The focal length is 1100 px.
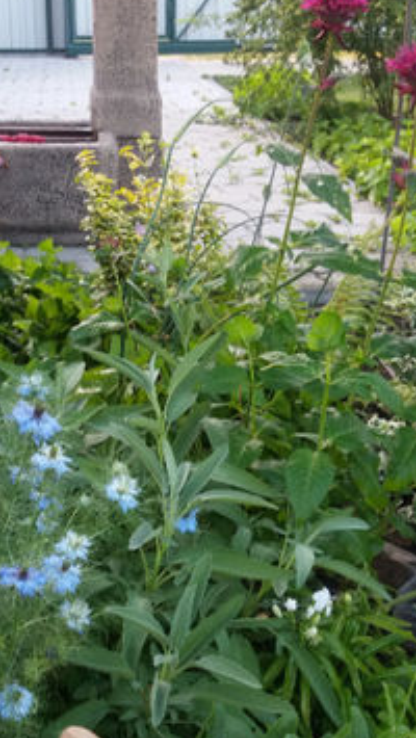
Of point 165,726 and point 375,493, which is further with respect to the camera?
point 375,493

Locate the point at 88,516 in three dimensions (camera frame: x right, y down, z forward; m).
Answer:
(-0.17, 0.21, 1.55)

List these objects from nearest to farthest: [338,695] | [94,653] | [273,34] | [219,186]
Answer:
[94,653] → [338,695] → [219,186] → [273,34]

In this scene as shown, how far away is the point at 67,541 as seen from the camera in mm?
1249

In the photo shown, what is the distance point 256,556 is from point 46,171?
3.19 metres

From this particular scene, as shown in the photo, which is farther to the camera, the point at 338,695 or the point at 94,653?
the point at 338,695

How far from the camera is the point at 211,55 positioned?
1374 centimetres

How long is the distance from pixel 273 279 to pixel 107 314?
1.28ft

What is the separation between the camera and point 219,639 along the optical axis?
1543mm

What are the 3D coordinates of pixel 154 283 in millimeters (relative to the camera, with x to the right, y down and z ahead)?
(-109, -174, 2255)

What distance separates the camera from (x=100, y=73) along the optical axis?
17.7 ft

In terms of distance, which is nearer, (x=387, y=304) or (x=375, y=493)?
(x=375, y=493)

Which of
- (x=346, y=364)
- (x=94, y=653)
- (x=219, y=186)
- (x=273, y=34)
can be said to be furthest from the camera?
(x=273, y=34)

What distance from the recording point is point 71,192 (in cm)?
472

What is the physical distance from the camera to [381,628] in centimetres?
194

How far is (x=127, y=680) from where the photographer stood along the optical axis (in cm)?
148

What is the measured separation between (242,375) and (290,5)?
23.0 ft

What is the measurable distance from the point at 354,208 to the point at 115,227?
10.8 feet

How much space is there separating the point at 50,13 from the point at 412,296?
1189 cm

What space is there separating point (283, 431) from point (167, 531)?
24.4 inches

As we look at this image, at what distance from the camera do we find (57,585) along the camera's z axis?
1203 mm

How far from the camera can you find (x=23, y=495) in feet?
4.57

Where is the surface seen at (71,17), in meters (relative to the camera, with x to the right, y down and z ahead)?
(-1.62, -4.17, 13.16)
